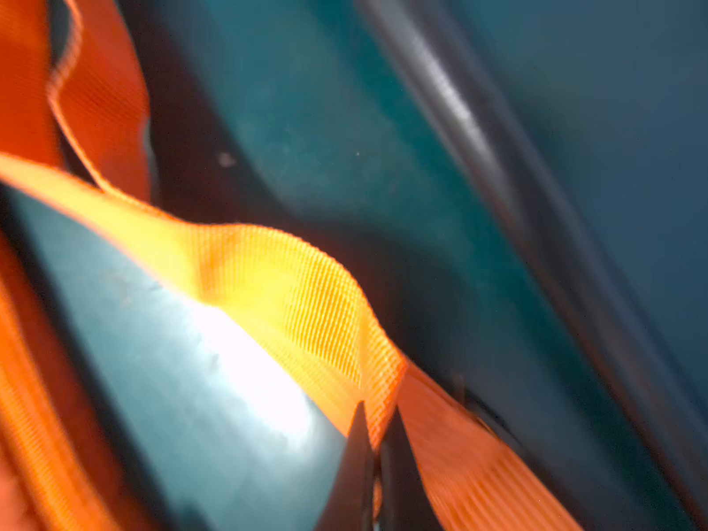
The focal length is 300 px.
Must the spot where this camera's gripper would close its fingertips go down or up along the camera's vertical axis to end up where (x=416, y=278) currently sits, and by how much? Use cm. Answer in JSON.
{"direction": "up", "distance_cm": 4.4}

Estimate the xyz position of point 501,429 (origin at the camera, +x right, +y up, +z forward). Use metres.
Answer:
(0.058, -0.060, 0.116)

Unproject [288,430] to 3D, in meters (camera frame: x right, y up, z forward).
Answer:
(-0.025, -0.060, 0.119)

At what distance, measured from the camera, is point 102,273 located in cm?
11.6

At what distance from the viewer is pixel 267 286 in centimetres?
10.4

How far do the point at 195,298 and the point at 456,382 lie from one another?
10.3 centimetres

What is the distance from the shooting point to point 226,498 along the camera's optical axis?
122 millimetres

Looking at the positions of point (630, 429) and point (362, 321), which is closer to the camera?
point (362, 321)

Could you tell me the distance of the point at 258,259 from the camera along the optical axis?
0.326ft

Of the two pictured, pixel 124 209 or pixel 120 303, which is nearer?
pixel 124 209

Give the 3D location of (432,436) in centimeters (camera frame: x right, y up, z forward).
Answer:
(2.7, -5.5, 10.3)

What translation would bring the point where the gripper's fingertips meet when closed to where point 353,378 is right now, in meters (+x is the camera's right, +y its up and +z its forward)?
(-0.009, 0.013, 0.006)

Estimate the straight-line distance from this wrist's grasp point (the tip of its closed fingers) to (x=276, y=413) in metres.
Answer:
0.05

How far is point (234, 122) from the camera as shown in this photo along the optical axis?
111 mm

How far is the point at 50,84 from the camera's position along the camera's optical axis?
0.11 m

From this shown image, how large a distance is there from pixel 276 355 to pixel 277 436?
0.103 feet

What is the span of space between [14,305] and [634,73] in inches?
9.38

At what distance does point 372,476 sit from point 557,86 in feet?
0.44

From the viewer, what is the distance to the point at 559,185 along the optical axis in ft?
0.35

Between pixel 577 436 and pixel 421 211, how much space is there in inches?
4.07

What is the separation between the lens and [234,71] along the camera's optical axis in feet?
0.36

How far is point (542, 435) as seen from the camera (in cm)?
11.6

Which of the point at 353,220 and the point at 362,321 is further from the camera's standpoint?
the point at 353,220

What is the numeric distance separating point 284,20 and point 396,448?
0.13m

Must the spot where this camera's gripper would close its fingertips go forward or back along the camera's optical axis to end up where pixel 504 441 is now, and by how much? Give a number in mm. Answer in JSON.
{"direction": "forward", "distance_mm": 19}
